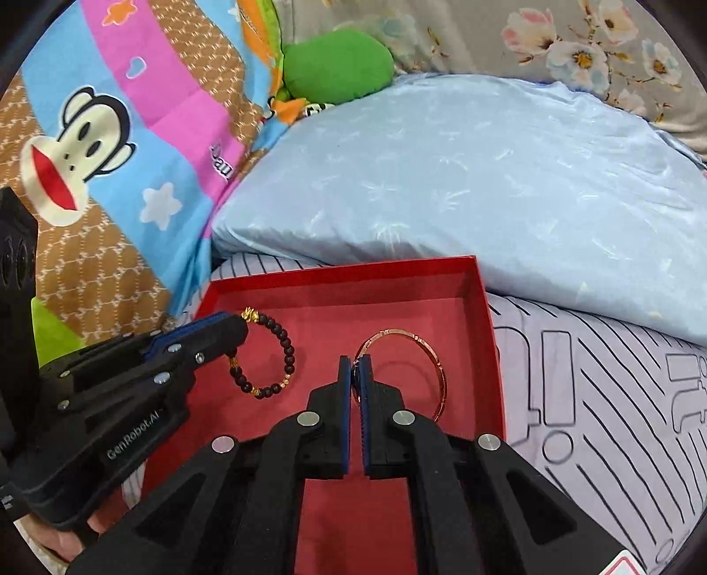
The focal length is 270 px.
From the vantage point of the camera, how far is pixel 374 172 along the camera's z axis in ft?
1.04

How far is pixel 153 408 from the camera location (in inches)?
2.64

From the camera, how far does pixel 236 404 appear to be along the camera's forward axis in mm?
209

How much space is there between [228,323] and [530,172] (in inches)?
13.82

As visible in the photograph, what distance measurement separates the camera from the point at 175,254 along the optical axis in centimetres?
30.6

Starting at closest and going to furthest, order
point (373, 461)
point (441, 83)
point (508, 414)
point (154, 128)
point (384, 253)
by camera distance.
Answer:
point (373, 461) → point (508, 414) → point (384, 253) → point (154, 128) → point (441, 83)

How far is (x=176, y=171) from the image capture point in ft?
0.94

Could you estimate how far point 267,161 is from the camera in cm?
43.4

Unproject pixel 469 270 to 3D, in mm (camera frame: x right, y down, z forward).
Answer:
(86, -20, 192)

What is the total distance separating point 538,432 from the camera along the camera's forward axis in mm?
139

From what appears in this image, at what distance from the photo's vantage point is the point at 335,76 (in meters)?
0.58

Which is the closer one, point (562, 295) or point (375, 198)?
point (562, 295)

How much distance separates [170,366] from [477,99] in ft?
2.36

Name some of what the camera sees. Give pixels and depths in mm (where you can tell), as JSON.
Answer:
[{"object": "striped sheet", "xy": [597, 398]}, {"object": "bead bracelet", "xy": [288, 350]}, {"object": "bright cartoon-monkey quilt", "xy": [111, 146]}, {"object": "thin rose-gold bangle", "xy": [442, 376]}, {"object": "red box", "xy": [345, 270], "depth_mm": 212}]

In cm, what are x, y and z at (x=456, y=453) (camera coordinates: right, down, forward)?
(3.1, 4.7, 6.9)

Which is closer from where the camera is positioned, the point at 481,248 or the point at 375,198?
the point at 481,248

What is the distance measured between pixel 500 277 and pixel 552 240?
6.8 centimetres

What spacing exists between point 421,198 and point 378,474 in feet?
0.84
